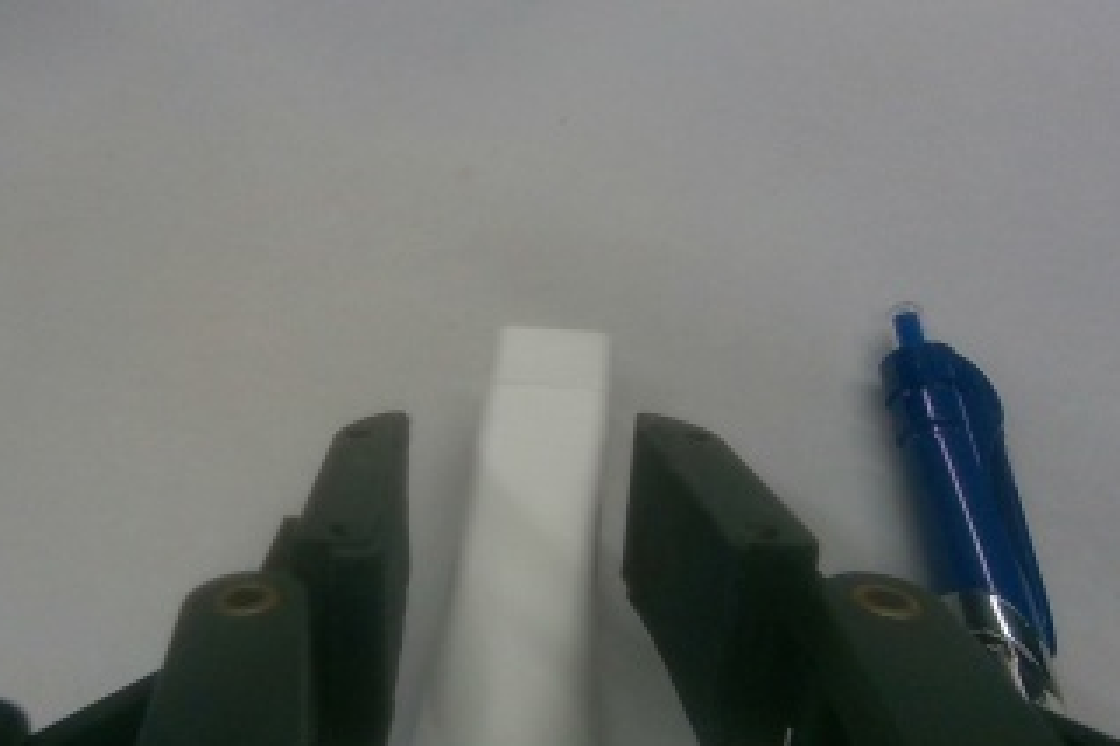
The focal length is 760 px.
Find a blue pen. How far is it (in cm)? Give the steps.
Location: (964, 474)
Endpoints: (918, 518), (1016, 493)
Apparent span = sqrt((1016 - 918)**2 + (518 - 493)**2) = 101 px
True span ~ 1.5 cm
Distance = focal length * true span / apparent span = 760 * 1.5 / 101 = 11.3 cm
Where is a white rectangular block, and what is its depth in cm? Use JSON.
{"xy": [533, 527], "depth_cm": 9.0}
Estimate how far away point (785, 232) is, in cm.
15.9
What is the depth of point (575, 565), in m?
0.087
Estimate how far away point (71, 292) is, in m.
0.170
